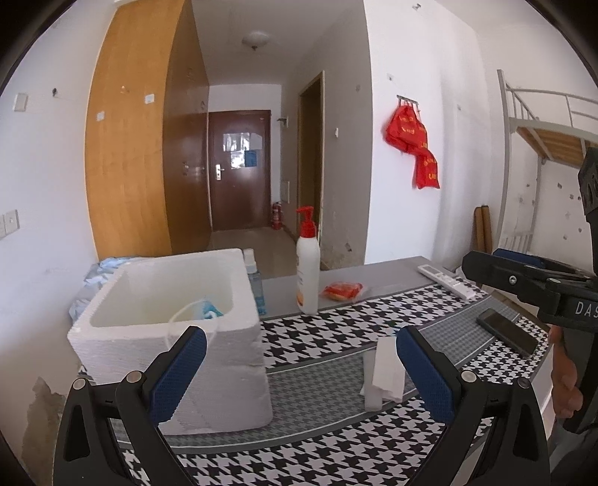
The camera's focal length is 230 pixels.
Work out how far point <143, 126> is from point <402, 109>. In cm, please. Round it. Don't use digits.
One hundred sixty-two centimetres
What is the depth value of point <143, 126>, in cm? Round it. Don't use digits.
Ninety-three centimetres
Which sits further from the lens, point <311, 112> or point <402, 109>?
Point <311, 112>
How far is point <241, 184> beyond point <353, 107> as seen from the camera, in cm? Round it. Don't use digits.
Two hundred nineteen centimetres
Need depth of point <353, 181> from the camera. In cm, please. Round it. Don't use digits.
One hundred fifty-seven centimetres
